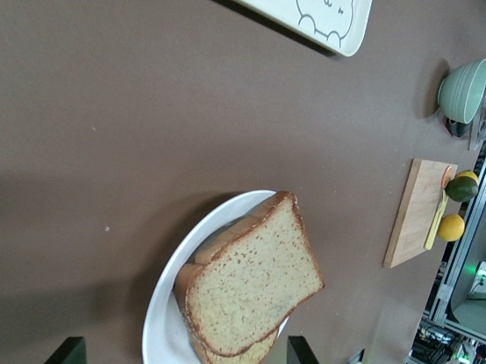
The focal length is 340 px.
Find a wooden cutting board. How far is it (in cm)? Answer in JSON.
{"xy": [421, 197], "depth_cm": 74.1}
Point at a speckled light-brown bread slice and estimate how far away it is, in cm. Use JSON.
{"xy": [247, 280], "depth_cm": 29.7}
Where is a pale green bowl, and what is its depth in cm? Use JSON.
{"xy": [462, 88], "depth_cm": 62.8}
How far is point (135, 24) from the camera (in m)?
0.222
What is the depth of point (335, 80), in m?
0.403
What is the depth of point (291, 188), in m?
0.402
